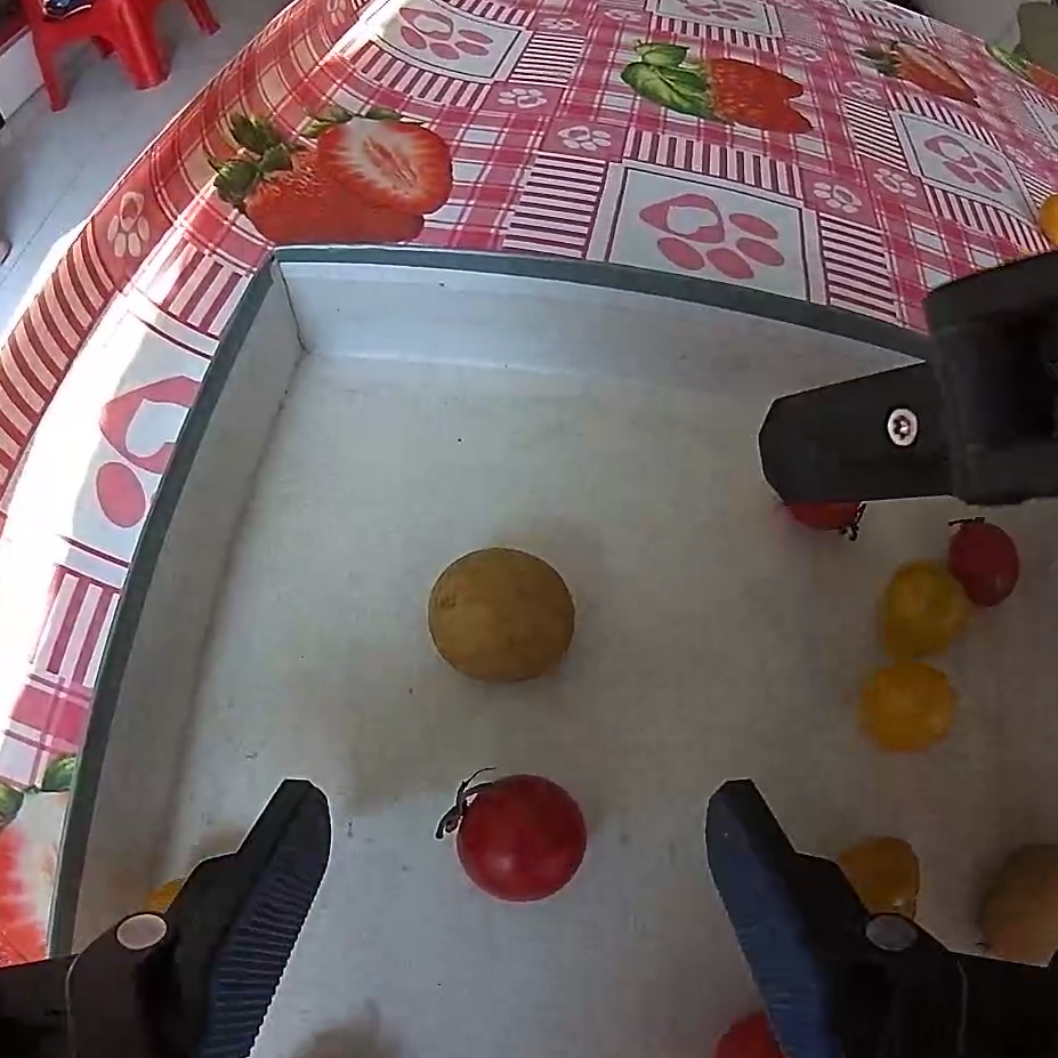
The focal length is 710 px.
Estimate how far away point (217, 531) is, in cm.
14.8
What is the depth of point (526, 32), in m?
0.26
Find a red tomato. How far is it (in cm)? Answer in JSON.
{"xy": [519, 838], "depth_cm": 11.5}
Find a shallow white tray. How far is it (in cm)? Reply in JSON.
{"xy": [293, 309], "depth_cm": 16.1}
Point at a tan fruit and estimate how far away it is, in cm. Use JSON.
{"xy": [500, 615], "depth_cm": 12.7}
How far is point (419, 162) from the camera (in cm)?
21.1
